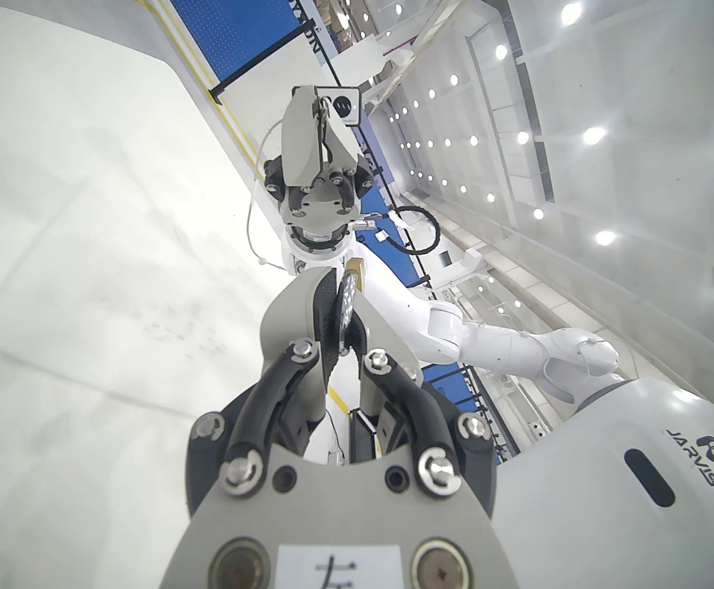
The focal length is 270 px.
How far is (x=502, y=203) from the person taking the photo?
18.932 ft

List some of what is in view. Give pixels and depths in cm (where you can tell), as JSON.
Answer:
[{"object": "padlock", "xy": [352, 278]}, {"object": "key", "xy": [323, 125], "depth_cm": 16.6}]

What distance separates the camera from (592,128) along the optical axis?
343.7 cm

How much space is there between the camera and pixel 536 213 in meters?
5.04

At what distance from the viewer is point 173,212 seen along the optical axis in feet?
1.19

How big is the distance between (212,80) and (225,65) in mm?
186

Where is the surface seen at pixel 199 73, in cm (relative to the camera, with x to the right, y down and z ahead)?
(-146.4, -218.2, 248.2)

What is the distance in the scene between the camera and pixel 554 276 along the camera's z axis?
17.068 feet

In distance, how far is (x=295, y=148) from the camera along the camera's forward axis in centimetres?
17.9

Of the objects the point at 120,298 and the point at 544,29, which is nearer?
the point at 120,298

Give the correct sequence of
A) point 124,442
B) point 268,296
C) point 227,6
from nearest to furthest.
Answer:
1. point 124,442
2. point 268,296
3. point 227,6

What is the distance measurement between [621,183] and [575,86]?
1495mm

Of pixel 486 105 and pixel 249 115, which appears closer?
pixel 249 115

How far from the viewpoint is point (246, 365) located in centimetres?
38.0

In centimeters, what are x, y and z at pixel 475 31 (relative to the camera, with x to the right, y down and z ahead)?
(219.8, -453.5, 423.5)

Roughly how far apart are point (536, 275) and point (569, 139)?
8.789 feet

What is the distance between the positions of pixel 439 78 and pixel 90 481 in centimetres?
747.8

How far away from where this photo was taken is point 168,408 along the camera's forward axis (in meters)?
0.25
